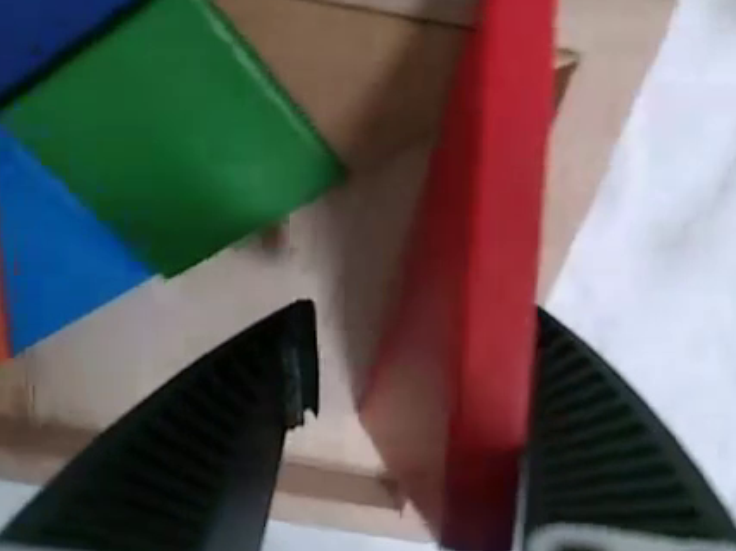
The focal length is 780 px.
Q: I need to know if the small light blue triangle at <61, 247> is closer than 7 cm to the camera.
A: no
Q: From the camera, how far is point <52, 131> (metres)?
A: around 0.114 m
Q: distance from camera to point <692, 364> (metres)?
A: around 0.146 m
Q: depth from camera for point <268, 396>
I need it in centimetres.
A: around 11.1 cm
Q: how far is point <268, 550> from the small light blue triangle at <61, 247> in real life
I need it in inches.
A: around 3.6 in
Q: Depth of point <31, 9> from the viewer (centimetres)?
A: around 10.4 cm
